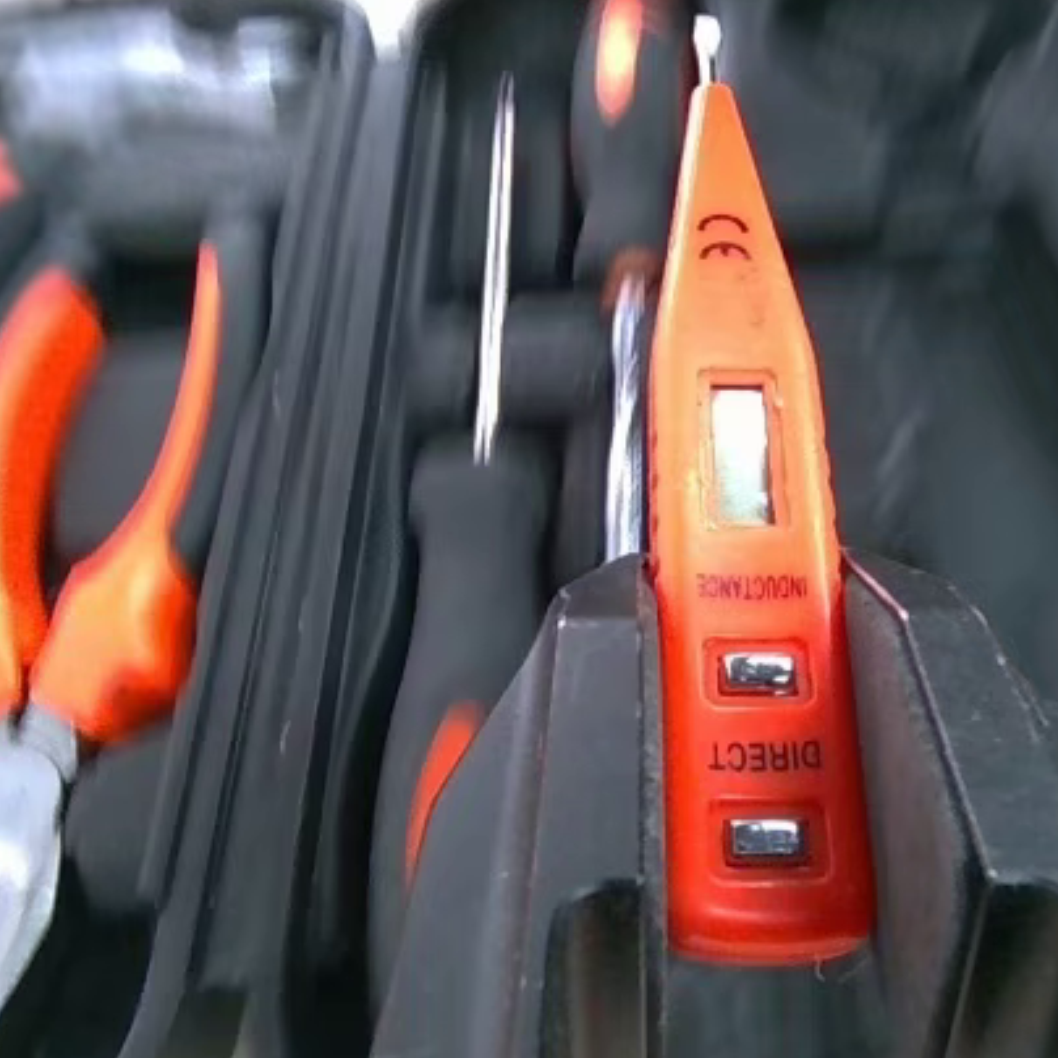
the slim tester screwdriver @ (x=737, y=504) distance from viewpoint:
9 cm
